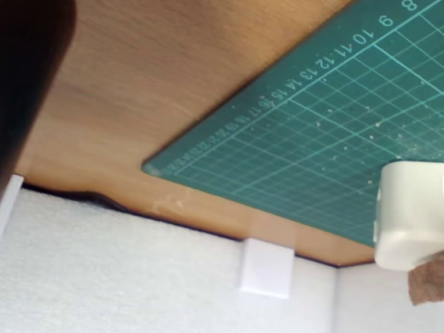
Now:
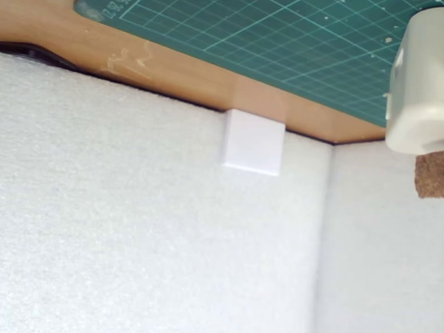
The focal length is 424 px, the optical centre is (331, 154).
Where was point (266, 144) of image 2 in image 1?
[278, 268]
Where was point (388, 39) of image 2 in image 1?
[369, 181]
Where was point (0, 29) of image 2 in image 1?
[75, 182]
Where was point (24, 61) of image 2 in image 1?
[88, 207]
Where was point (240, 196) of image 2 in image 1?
[254, 318]
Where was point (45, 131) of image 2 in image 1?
[97, 263]
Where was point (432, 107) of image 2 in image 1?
[400, 230]
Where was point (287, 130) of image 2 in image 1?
[296, 255]
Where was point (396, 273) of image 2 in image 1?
out of view
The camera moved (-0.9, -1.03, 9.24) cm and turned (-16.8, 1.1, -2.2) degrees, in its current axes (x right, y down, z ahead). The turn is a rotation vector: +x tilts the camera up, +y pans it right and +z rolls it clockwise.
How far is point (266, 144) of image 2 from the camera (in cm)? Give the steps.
Match in image 1: (278, 268)
Lens distortion: small
Without the rotation = (278, 268) rotated by (16.8, -1.1, 2.2) degrees = (270, 139)
Parallax in y = 139 − 144 = -5 px, too small to triangulate
Estimated depth ≈ 53.8 cm
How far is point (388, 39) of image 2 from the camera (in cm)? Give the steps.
Match in image 1: (369, 181)
Lens distortion: small
Without the rotation = (369, 181) rotated by (16.8, -1.1, 2.2) degrees = (363, 56)
Parallax in x = 363 − 388 = -25 px
Pixels from centre = 363 − 331 = 32 px
Depth = (focal length × move right − pixels from centre × move ahead) / parallax = (424 × (-0.9) − 32 × 9.24) / (-25) = (-381.6 − 295.68) / (-25) = -677.28 / (-25) = 27.1 cm
